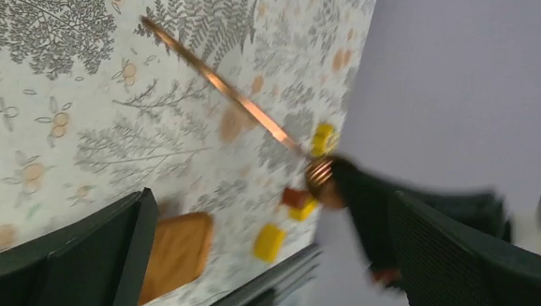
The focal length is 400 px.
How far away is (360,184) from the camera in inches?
12.18

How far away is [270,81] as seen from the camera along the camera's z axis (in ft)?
1.555

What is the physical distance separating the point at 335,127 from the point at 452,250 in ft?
1.932

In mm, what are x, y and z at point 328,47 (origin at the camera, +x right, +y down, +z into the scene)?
(87, -157, 594)

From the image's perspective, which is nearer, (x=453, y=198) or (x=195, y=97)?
(x=453, y=198)

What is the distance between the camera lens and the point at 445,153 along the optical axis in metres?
0.736

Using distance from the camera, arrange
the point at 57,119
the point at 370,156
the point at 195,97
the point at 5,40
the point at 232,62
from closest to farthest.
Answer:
the point at 5,40
the point at 57,119
the point at 195,97
the point at 232,62
the point at 370,156

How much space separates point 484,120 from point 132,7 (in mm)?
637

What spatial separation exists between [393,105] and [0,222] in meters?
0.675

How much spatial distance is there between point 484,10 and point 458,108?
6.84 inches

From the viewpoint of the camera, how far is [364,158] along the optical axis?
2.647ft

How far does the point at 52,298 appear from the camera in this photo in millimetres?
82

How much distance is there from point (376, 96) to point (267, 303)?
432 millimetres

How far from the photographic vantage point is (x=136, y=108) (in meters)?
0.309

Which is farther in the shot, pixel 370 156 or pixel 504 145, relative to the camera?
pixel 370 156

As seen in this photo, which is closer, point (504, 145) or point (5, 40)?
point (5, 40)

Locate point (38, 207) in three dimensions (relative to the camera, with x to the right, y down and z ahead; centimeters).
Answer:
(-15.1, 3.5, 26.2)

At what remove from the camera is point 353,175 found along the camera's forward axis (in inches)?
12.28

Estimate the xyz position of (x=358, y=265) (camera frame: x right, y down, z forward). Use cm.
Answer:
(18.2, 23.3, 83.8)

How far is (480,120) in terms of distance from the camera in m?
0.705

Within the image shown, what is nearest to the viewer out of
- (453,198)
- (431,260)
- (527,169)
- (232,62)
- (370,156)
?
(431,260)

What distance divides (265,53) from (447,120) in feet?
1.437

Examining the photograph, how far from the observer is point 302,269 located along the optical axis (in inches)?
31.49
